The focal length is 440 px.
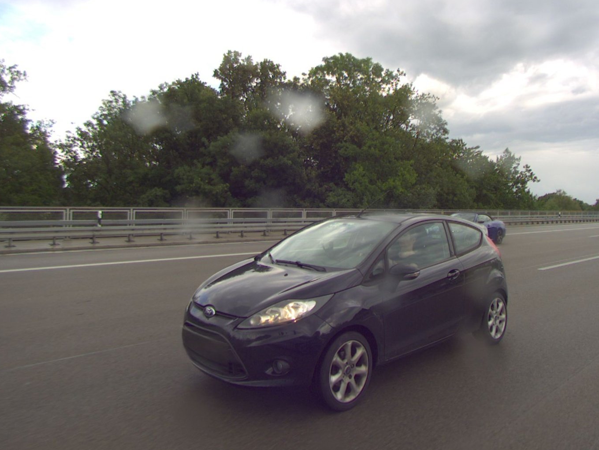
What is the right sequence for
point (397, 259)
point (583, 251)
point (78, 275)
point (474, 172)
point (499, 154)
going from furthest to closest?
point (499, 154) > point (474, 172) > point (583, 251) > point (78, 275) > point (397, 259)

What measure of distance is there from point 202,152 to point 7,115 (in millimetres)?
19904

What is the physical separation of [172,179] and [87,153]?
787cm

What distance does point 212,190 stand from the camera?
122ft

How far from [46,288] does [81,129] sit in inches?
1761

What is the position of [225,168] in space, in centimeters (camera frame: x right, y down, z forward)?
(-683, -503, 4009)

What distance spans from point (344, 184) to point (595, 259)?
27714mm

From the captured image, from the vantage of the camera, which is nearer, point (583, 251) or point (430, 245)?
point (430, 245)

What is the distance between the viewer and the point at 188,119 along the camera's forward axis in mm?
44091

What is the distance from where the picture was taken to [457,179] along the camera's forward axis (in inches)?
1523

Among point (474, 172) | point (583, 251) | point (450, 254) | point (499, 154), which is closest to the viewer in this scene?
point (450, 254)

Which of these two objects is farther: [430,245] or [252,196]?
[252,196]

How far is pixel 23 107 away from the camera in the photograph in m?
43.6

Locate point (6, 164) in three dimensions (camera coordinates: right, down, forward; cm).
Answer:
(-2979, -598, 4396)

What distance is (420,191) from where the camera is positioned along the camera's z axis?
116 ft

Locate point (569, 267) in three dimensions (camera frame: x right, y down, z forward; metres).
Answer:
(6.94, 1.06, 11.41)

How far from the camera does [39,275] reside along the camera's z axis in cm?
934

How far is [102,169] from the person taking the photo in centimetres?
4161

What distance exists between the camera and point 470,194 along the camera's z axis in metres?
40.7

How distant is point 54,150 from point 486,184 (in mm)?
45876

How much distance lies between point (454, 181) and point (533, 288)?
34.3 m

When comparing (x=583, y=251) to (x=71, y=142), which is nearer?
(x=583, y=251)

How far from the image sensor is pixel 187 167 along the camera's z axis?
39.3m
